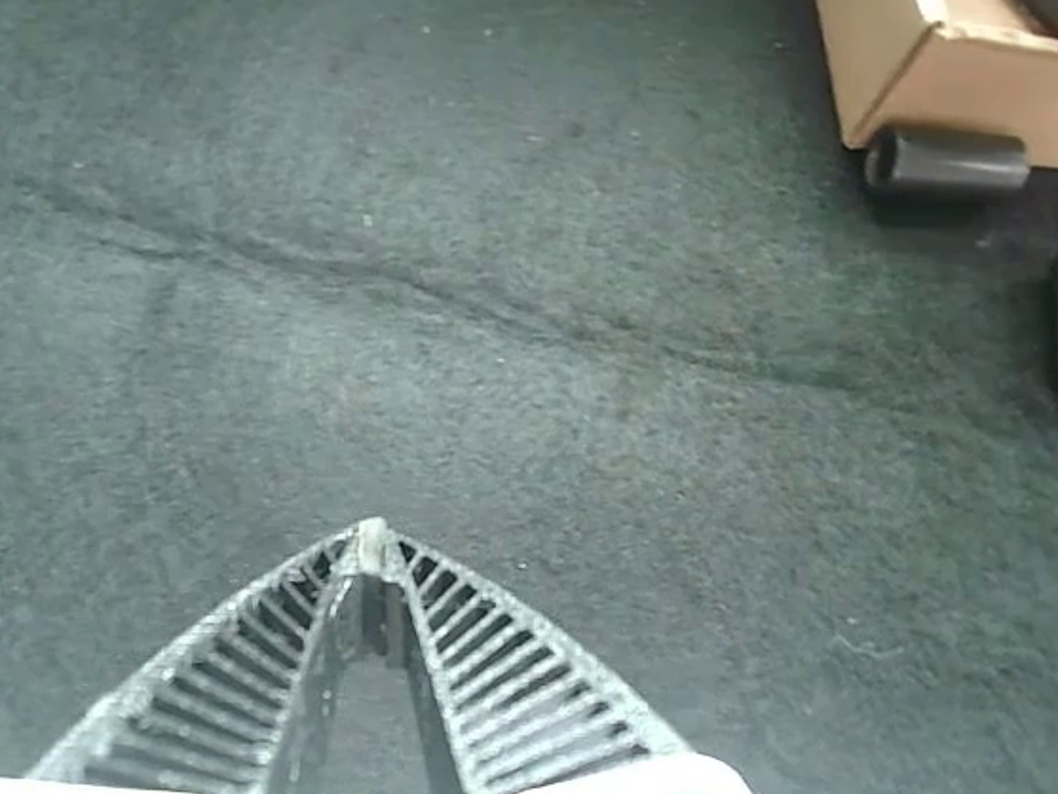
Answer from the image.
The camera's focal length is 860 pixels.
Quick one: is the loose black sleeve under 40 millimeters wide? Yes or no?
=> Yes
